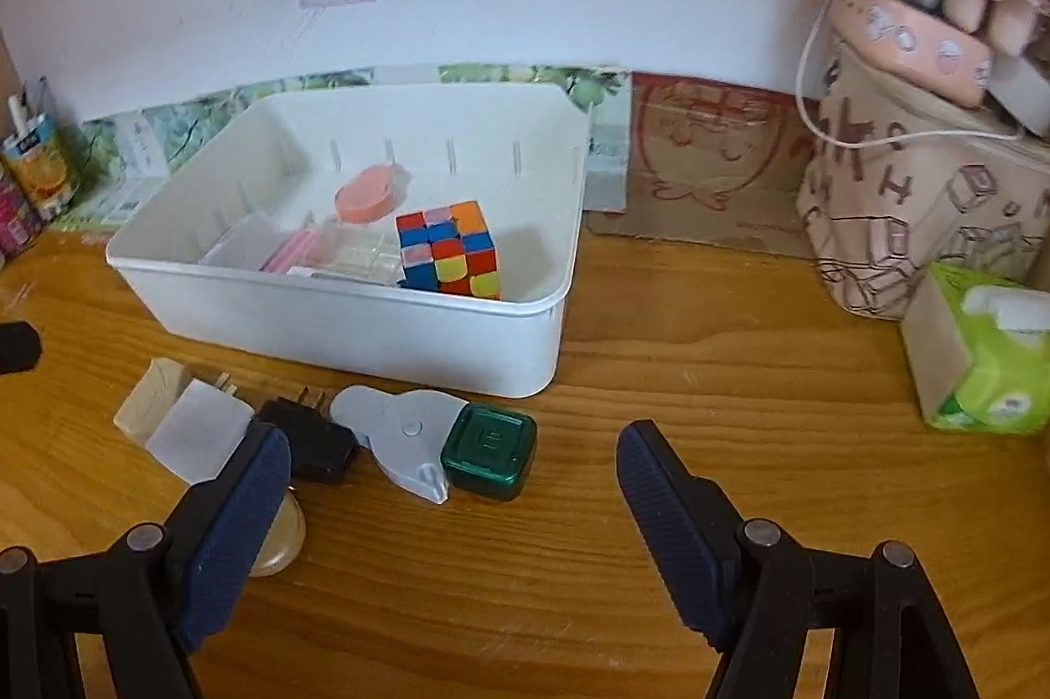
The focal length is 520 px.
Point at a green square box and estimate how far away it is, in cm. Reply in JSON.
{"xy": [490, 451], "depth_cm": 22.0}
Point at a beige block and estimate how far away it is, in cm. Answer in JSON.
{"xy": [152, 399], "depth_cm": 28.3}
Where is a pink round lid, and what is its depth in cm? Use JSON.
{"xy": [366, 196], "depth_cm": 42.2}
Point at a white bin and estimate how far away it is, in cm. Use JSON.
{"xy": [364, 328], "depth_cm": 26.7}
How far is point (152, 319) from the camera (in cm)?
37.7
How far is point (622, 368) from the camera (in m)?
0.293
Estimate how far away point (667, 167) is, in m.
0.410
